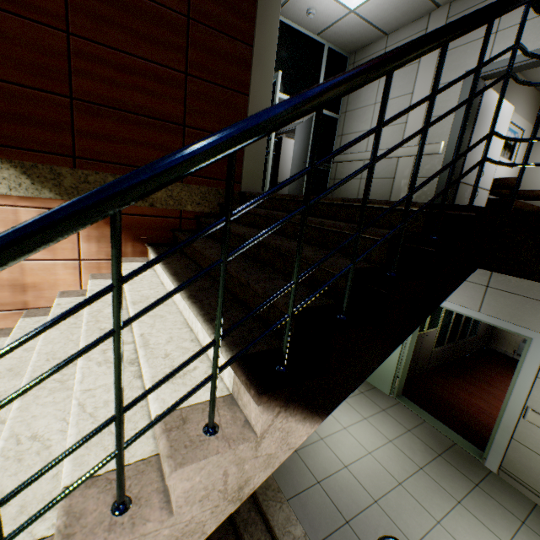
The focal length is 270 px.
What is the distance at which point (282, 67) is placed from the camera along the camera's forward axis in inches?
210

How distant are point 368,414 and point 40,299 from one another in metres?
5.07

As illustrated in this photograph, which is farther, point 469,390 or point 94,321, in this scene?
point 469,390

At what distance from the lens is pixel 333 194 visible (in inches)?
258

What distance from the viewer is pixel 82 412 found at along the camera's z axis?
115cm

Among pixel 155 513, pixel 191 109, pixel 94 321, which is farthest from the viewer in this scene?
pixel 191 109

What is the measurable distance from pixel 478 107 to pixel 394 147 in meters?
4.97

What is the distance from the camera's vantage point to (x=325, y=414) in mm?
1081

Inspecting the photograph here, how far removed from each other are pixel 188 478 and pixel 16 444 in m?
0.92

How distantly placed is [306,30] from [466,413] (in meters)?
8.05

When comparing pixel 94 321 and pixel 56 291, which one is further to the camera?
pixel 56 291

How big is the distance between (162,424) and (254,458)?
34cm

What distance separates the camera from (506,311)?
3.79 metres

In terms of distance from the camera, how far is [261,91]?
326cm

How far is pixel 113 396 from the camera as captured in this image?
125 centimetres

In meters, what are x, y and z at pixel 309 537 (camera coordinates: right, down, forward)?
(0.42, 2.87, 2.89)

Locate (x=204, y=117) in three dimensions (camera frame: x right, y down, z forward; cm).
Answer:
(-74, -172, 304)

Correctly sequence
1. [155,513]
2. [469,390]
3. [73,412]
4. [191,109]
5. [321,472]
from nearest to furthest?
[155,513] → [73,412] → [191,109] → [321,472] → [469,390]

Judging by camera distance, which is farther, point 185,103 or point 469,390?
point 469,390

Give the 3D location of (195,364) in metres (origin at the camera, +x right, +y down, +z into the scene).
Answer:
(-0.35, 0.44, 1.27)

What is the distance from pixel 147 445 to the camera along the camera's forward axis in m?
1.03

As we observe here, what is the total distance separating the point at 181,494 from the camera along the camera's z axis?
2.66 ft

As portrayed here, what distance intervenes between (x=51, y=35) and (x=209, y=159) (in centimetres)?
289
